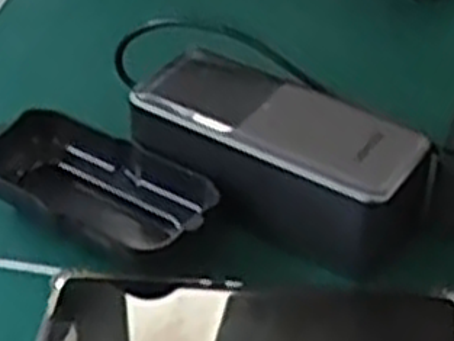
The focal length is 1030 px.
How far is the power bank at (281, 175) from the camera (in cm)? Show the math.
Endpoints: (129, 97), (421, 219)
True size ≈ 14.3 cm
Size in pixels = √((421 − 129)² + (219 − 97)²) = 316 px
Distance = focal length × true size / size in pixels = 1030 × 14.3 / 316 = 46.6 cm
